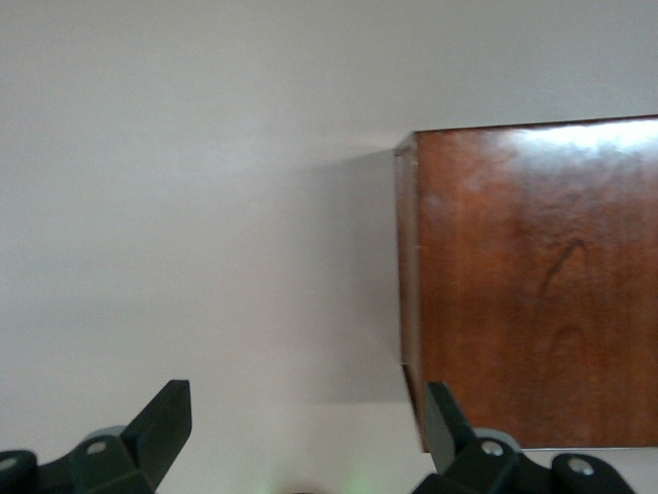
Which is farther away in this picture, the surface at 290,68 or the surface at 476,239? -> The surface at 290,68.
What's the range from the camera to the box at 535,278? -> Approximately 0.398 metres.
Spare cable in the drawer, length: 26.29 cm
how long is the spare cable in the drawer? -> The spare cable is 26.29 cm long.
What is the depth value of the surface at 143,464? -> Approximately 0.090 metres.
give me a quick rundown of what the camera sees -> A glossy reddish-brown wooden box-like object takes up much of the right side against a plain, pale background. Two black gripper fingers poke in from the bottom edge, and the rest of the view is mostly empty.
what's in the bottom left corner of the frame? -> a black gripper finger
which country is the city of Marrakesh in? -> Morocco
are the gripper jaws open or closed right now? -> open
